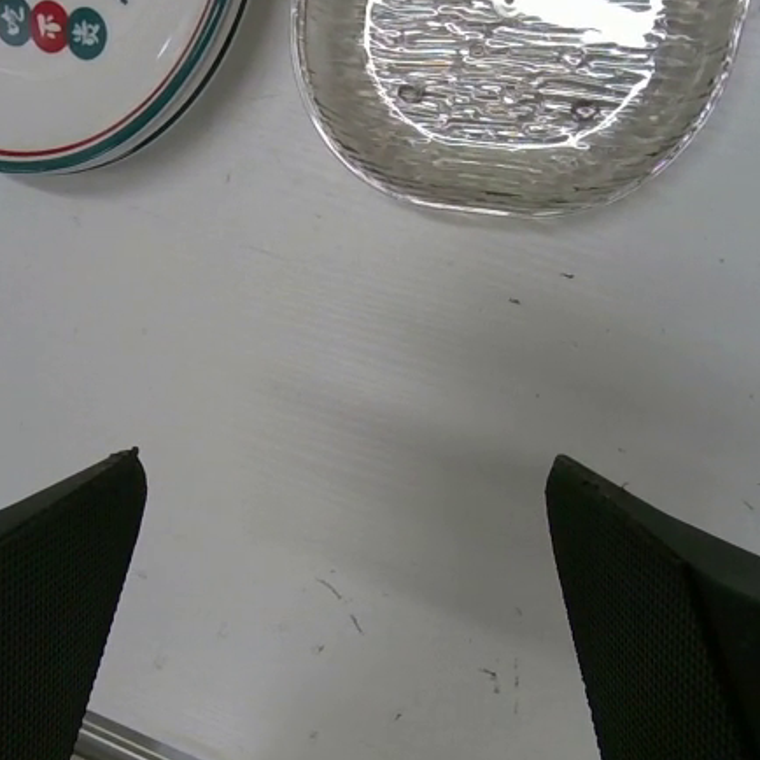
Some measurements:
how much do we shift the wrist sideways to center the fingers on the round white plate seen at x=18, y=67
Left: 13.6cm
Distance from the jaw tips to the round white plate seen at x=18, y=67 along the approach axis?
Approx. 19.0cm
